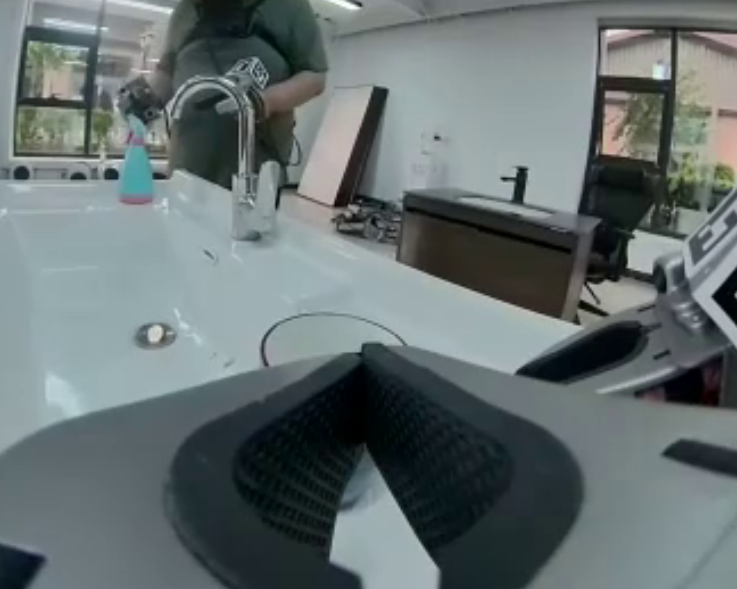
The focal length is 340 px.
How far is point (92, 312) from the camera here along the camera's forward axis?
49.1 centimetres

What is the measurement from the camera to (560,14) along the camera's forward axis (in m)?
2.495

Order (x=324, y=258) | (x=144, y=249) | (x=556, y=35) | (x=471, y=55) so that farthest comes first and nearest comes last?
(x=471, y=55), (x=556, y=35), (x=144, y=249), (x=324, y=258)

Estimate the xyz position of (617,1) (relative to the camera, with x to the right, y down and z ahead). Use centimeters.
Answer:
(254.4, -263.5, 210.1)

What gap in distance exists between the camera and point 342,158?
4.255m

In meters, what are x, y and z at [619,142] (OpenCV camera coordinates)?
(2.570, -1.360, 2.780)

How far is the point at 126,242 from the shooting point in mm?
626

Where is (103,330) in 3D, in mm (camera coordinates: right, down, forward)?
(-404, 80, 469)

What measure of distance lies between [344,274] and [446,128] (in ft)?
13.015

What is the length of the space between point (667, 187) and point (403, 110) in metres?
3.209

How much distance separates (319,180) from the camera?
4.495m

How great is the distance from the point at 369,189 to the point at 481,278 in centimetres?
375.1

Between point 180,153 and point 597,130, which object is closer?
point 180,153

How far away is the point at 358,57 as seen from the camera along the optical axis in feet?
13.633

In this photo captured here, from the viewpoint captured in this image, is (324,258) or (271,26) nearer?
(324,258)

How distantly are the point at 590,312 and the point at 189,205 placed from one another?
229.3 centimetres

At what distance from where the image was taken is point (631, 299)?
2.489 m

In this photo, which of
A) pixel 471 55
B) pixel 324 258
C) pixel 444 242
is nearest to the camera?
pixel 324 258

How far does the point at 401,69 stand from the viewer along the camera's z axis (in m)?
3.834

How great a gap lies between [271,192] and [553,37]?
388.2 centimetres

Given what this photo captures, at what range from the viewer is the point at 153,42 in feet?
9.921

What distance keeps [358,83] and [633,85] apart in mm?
3563
